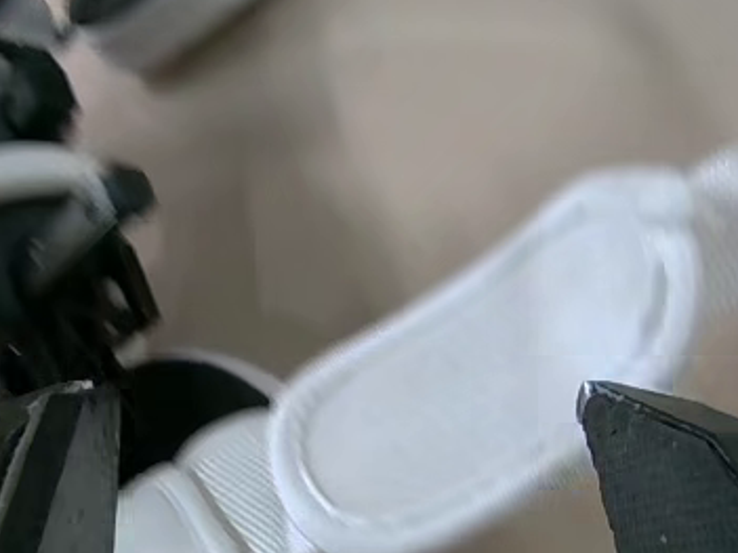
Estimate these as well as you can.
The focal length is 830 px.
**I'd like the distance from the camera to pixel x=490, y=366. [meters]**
Roughly 0.145 m.

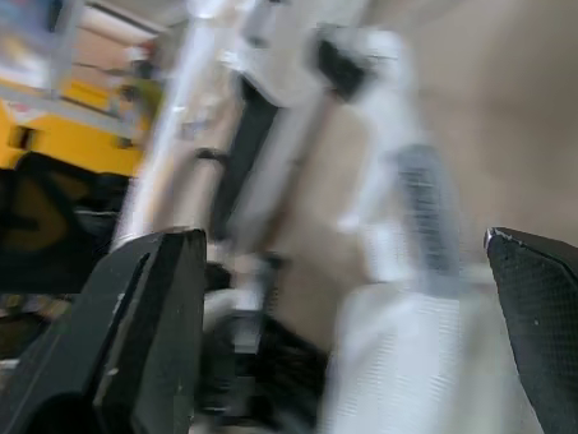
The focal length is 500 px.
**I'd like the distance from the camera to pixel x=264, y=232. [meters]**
Roughly 0.345 m.

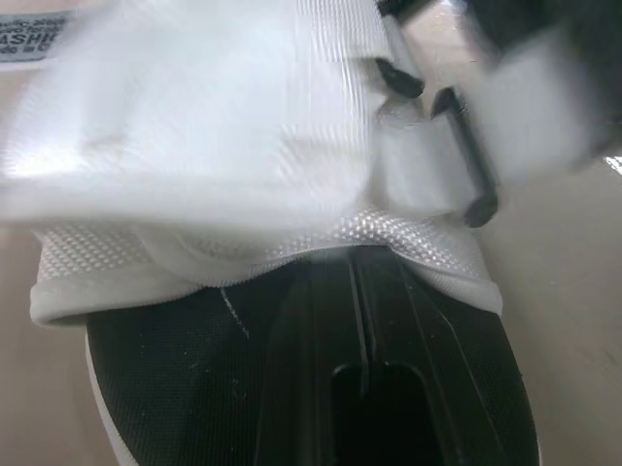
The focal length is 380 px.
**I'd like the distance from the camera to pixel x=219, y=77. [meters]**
Roughly 0.075 m.

